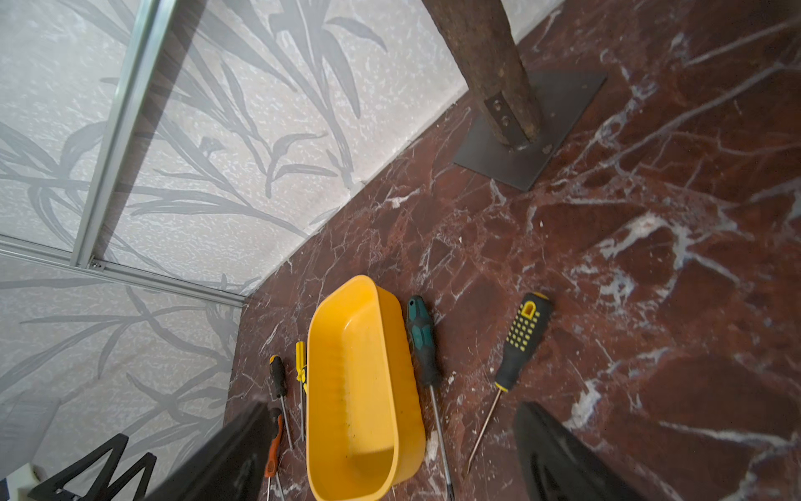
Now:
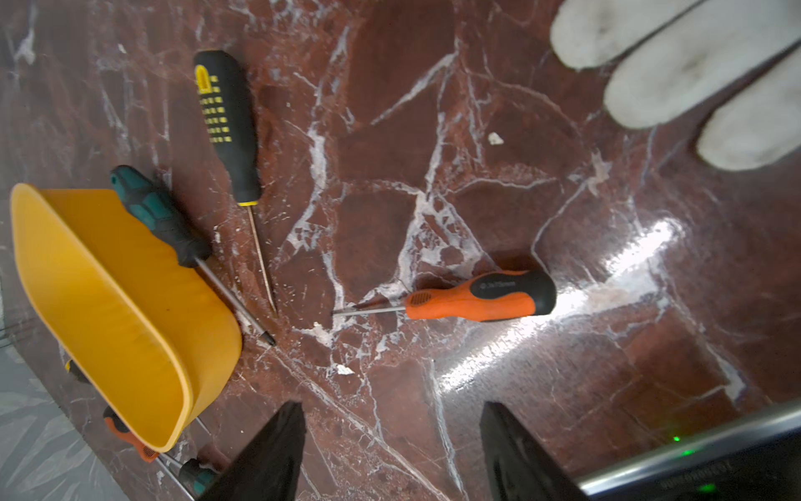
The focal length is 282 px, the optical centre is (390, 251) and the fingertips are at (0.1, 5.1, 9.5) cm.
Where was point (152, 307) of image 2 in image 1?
[397, 404]
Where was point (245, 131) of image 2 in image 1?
[534, 347]
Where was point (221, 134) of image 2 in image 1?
[519, 343]
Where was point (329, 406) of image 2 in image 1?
out of view
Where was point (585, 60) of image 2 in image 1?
out of view
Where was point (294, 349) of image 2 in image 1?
out of view
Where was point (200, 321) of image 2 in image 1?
[411, 432]
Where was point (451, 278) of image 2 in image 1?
out of view
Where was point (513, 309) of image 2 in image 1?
out of view
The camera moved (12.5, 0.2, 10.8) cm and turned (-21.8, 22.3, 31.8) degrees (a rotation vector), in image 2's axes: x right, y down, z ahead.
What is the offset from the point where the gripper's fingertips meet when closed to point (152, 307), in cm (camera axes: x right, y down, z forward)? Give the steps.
Match in image 1: (397, 404)
Lens distortion: small
Without the rotation = (397, 404) rotated by (21.8, -22.3, -31.8) degrees = (339, 295)
Shift in x = 339 − 152 = 187 px
Pixels from centre = 339 − 390 = -51 px
Depth = (focal length × move right − pixels from centre × move ahead) ÷ shift = (282 × 12.5 − (-51) × 10.8) ÷ 187 = (3525 − (-550.8)) ÷ 187 = 4075.8 ÷ 187 = 21.8 cm
Right of the camera ≈ -18.4 cm
Down from the camera ≈ 4.0 cm
From the fingertips = (right, down, depth) − fingertips = (-18.4, 4.0, 21.8) − (0.1, 5.1, 9.5) = (-18.5, -1.1, 12.3) cm
Between the fingers? no
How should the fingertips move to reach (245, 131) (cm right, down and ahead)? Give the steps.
Match in image 1: (534, 347)
Lens distortion: small
Without the rotation = (534, 347) rotated by (21.8, -22.3, -31.8) degrees = (413, 185)
Shift in x = 413 − 245 = 168 px
Pixels from centre = 413 − 390 = 23 px
Depth = (focal length × move right − pixels from centre × move ahead) ÷ shift = (282 × 12.5 − 23 × 10.8) ÷ 168 = (3525 − 248.4) ÷ 168 = 3276.6 ÷ 168 = 19.5 cm
Right of the camera ≈ -10.0 cm
Down from the camera ≈ -7.8 cm
From the fingertips = (right, down, depth) − fingertips = (-10.0, -7.8, 19.5) − (0.1, 5.1, 9.5) = (-10.1, -12.9, 10.0) cm
Between the fingers? no
